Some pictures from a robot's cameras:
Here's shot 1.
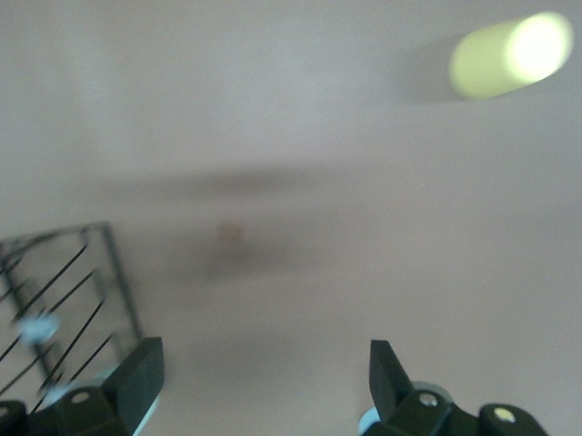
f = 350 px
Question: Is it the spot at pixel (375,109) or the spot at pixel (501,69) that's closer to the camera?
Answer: spot at pixel (501,69)

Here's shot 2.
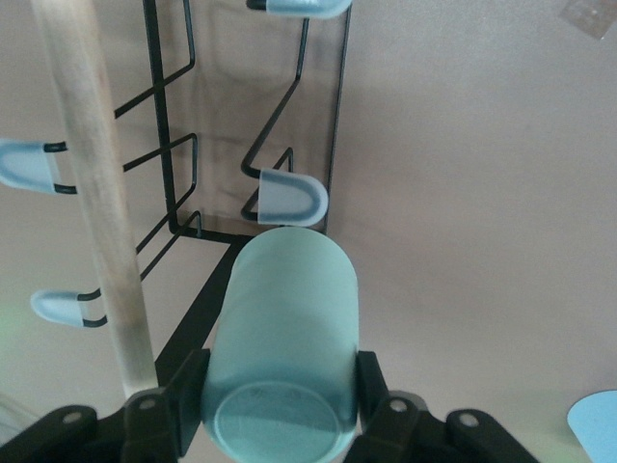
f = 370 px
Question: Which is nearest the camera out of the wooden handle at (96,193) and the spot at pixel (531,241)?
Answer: wooden handle at (96,193)

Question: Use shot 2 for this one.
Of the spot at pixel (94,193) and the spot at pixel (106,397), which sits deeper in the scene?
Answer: spot at pixel (106,397)

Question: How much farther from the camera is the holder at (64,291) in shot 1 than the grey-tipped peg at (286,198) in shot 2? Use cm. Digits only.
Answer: 29.5

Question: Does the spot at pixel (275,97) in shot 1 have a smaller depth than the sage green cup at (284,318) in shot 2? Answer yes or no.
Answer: no

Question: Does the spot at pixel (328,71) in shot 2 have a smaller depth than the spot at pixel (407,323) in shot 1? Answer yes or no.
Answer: yes

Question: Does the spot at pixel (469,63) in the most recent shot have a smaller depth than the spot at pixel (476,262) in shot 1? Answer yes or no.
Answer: yes

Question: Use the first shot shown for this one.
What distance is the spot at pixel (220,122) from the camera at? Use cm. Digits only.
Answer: 39.2

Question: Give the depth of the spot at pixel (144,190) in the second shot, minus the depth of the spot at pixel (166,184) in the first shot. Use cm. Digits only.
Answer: -9.5

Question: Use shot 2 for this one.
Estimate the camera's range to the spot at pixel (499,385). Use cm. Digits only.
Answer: 36.6

